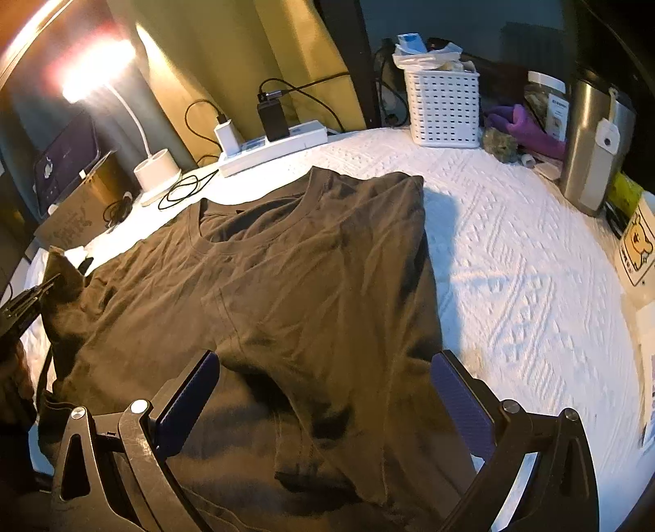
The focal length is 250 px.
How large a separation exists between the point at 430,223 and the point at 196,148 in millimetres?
468

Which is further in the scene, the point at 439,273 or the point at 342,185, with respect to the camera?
the point at 342,185

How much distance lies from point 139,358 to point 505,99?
0.594 meters

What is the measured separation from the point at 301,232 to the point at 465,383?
187mm

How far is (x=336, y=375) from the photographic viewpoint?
141 millimetres

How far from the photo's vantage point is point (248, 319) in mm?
175

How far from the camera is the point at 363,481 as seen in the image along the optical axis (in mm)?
92

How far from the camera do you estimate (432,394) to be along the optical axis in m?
0.111

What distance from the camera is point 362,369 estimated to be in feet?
0.452

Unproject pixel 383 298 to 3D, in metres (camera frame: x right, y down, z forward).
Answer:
(0.038, 0.011, 0.163)

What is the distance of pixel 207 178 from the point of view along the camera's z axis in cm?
39.0

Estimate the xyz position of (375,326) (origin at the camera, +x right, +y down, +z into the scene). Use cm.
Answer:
(3.1, 2.8, 15.3)

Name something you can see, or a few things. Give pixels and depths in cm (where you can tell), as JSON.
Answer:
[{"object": "white power strip", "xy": [278, 145], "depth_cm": 35.6}, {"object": "steel flask", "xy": [590, 139]}, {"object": "lit desk lamp", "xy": [158, 164], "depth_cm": 39.2}, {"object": "white perforated basket", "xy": [444, 111], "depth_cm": 24.6}, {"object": "white textured bedcover", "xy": [512, 266], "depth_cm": 16.0}, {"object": "lidded jar", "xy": [547, 102]}]

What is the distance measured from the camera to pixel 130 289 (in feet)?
0.791

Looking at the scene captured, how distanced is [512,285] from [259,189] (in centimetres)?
30.7

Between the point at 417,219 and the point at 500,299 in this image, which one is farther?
the point at 417,219

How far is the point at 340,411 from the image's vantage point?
12.2cm
